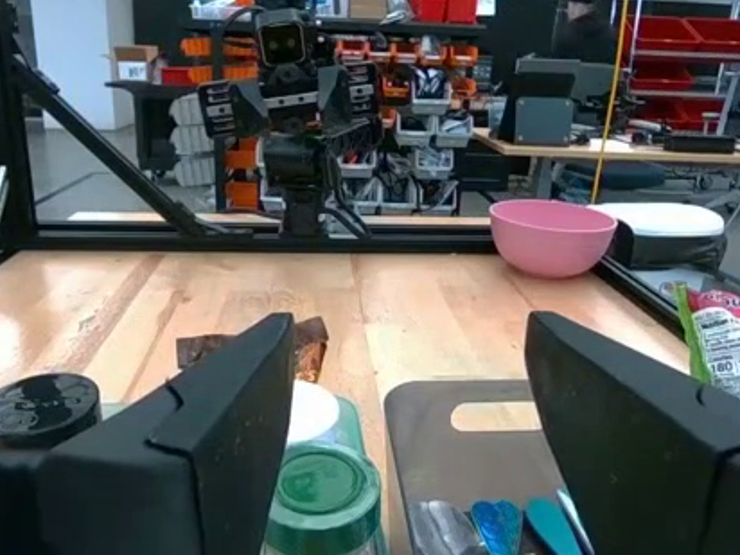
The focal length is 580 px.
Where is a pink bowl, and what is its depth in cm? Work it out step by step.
Location: (552, 232)
Endpoints: (492, 234), (607, 244)
Span in pixels = sqrt((607 - 492)^2 + (244 - 234)^2) = 115 px
Physical span: about 13.0 cm
Depth = focal length * physical span / span in pixels = 580 * 13.0 / 115 = 65.6 cm
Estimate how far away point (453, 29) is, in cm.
222.4
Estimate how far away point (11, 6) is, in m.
0.666
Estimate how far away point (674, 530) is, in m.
0.065
